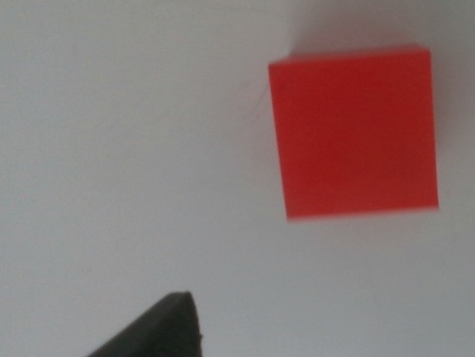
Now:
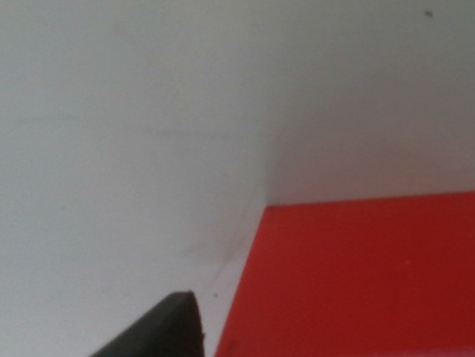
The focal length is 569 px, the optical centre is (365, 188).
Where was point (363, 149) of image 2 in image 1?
[352, 40]
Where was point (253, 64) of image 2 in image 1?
out of view
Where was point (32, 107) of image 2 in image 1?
[168, 14]
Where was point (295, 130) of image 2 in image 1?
[314, 28]
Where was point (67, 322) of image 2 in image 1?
[172, 154]
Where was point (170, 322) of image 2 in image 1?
on the gripper
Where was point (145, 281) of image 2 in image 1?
[222, 126]
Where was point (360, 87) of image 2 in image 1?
[351, 2]
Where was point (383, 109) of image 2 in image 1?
[364, 15]
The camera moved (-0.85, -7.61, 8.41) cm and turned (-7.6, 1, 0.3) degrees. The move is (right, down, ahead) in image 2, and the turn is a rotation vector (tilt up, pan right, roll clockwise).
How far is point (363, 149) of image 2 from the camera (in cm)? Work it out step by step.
Match in image 1: (352, 40)
Lens distortion: small
Corrected for the turn = (352, 40) rotated by (7.6, -1, -0.3) degrees = (340, -44)
Disparity in y = -44 - 149 = -193 px
Pixels from centre = -44 - 188 = -232 px
Depth = (focal length × move down - pixels from centre × move ahead) / disparity = (569 × (-7.61) - (-232) × 8.41) / (-193) = (-4330.09 - (-1951.12)) / (-193) = -2378.97 / (-193) = 12.3 cm
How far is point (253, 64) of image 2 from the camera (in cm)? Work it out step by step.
Match in image 1: out of view, so can't triangulate
Depth by eye ≈ 11.7 cm
